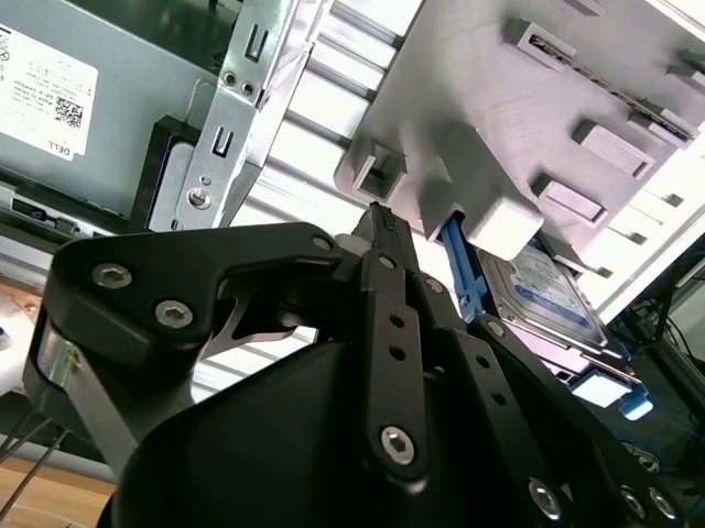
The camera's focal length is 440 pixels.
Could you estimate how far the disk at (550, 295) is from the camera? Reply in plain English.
Its depth is about 0.274 m.
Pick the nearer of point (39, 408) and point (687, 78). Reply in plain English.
Point (39, 408) is nearer the lens.
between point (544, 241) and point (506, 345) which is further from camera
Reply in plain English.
Point (544, 241) is more distant.
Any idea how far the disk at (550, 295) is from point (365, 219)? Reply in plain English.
0.167 m
